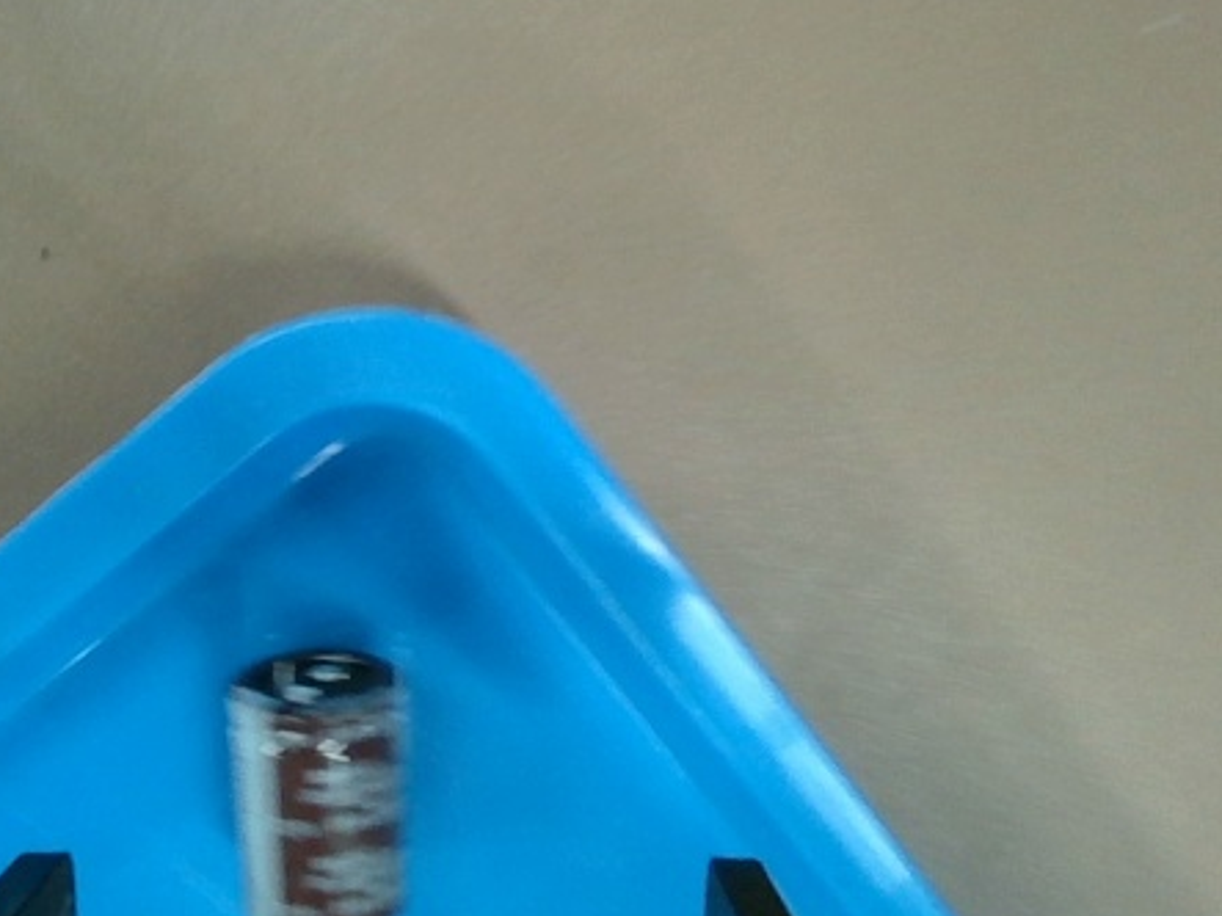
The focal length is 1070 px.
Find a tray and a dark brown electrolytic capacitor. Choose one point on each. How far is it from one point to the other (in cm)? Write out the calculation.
Tray: pixel (671, 638), depth ≈ 17.0 cm
Dark brown electrolytic capacitor: pixel (321, 798), depth ≈ 18.1 cm
Offset in the image plane ≈ 6.4 cm
Depth offset = 18.1 − 17.0 = 1.1 cm
Straight-line distance = √(offset in the image plane² + depth offset²) = √(6.4² + 1.1²) = 6.5 cm
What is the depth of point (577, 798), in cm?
20.8
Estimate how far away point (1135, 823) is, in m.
0.212
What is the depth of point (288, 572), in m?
0.195
